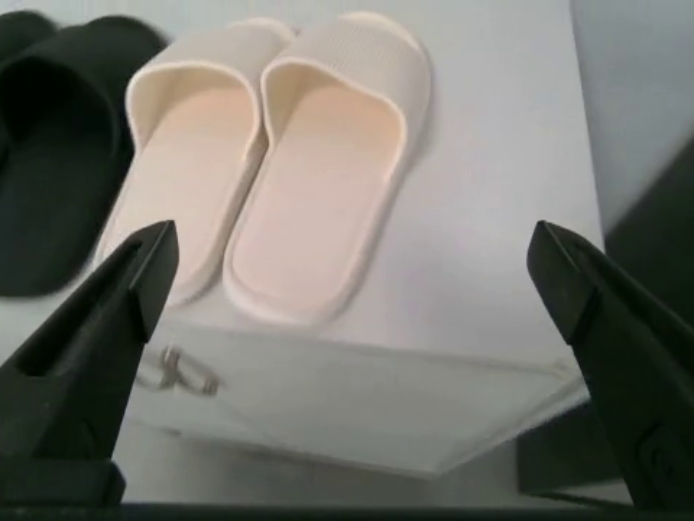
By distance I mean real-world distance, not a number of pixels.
The spot at (503, 227) and the spot at (3, 180) sit about 13.8 inches from each other.
The spot at (660, 424) and the spot at (683, 374) sit about 0.4 inches from each other.
The spot at (509, 342) and the spot at (655, 439) sit about 7.6 inches from each other.
The spot at (509, 342) has a depth from the camera of 10.6 inches.
The camera sees the spot at (503, 227) at a depth of 12.3 inches.
Measured from the camera, the farther of the spot at (655, 439) and the spot at (3, 180) is the spot at (3, 180).
When the spot at (683, 374) and the spot at (119, 104) are compared by camera distance, the farther is the spot at (119, 104).
The spot at (660, 424) lies at roughly 3.1 inches from the camera.
